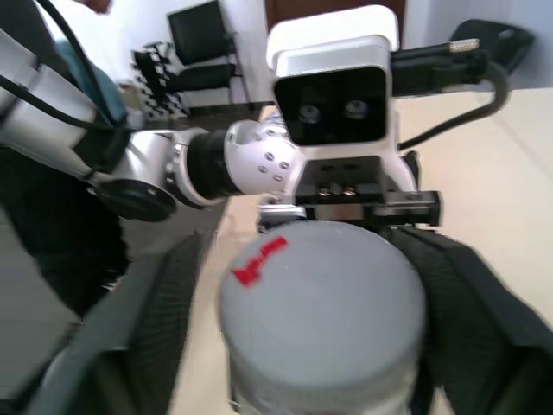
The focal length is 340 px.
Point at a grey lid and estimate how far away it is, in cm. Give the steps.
Pixel: (331, 315)
Opposite edges: (221, 305), (423, 305)
Apparent span = 423 − 221 = 202 px
Actual span ≈ 4.5 cm
Distance = focal length × actual span ÷ apparent span = 340 × 4.5 ÷ 202 = 7.6 cm
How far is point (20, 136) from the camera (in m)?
0.234
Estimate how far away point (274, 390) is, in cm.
6.6
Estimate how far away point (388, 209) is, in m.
0.136
